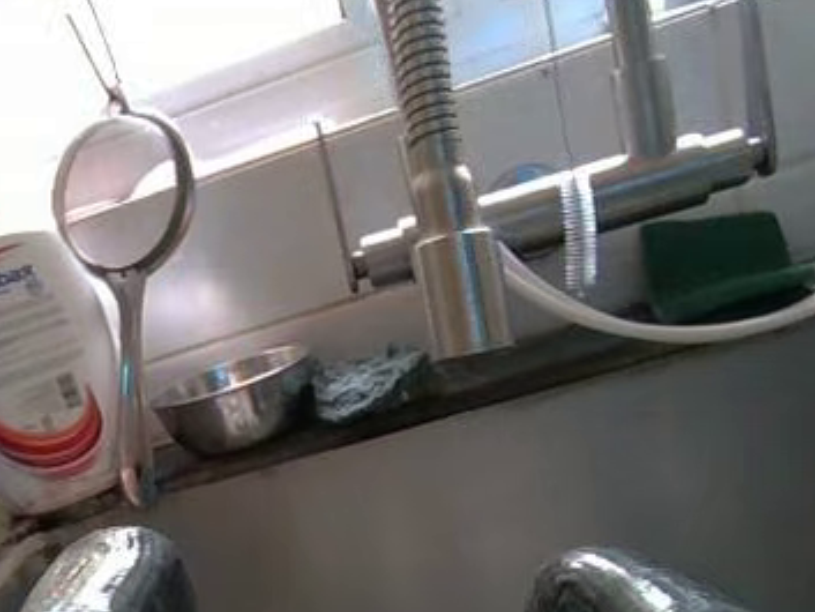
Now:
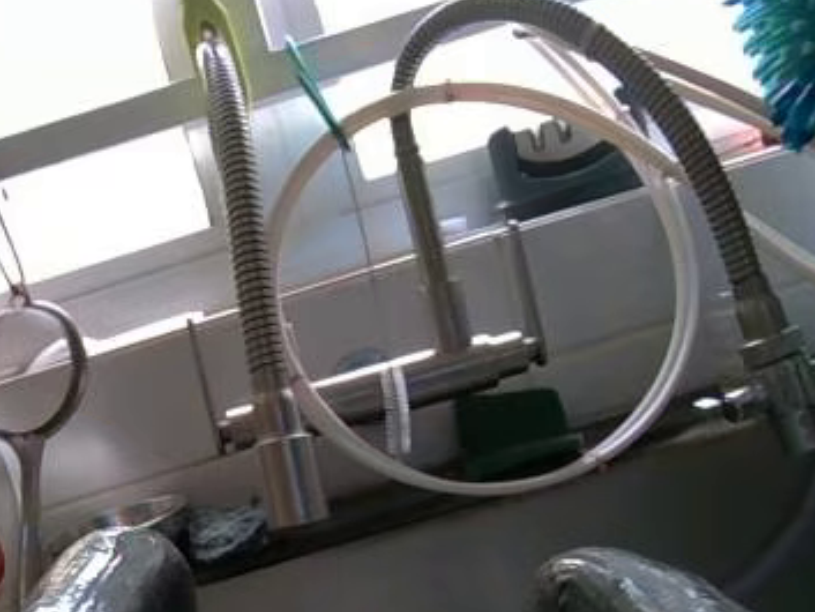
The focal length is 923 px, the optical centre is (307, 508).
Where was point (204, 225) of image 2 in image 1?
[338, 18]
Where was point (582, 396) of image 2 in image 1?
[812, 220]
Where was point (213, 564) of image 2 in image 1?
[341, 424]
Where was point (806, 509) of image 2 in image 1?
out of view
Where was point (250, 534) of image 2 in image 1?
[388, 388]
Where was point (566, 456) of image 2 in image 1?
[794, 292]
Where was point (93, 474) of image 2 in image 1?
[204, 319]
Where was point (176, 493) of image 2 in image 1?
[299, 342]
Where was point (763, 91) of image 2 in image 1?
out of view
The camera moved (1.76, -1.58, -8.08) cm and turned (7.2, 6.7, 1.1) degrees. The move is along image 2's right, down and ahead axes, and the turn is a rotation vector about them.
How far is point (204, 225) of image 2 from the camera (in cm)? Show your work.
In image 1: (338, 18)
Lens distortion: small
Without the rotation = (338, 18) rotated by (-7.2, -6.7, -1.1) degrees = (223, 157)
Shift in y = 157 - 225 = -68 px
Pixels from centre = 157 - 508 = -351 px
Depth = (focal length * move down - pixels from centre * move ahead) / shift = (923 * (-1.58) - (-351) * (-8.08)) / (-68) = (-1458.34 - 2836.08) / (-68) = -4294.42 / (-68) = 63.2 cm
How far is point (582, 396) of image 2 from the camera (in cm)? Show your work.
In image 1: (812, 220)
Lens distortion: small
Without the rotation = (812, 220) rotated by (-7.2, -6.7, -1.1) degrees = (663, 347)
Shift in x = 663 - 582 = 81 px
Pixels from centre = 663 - 307 = 356 px
Depth = (focal length * move right - pixels from centre * move ahead) / shift = (923 * 1.76 - 356 * (-8.08)) / 81 = (1624.48 - (-2876.48)) / 81 = 4500.96 / 81 = 55.6 cm
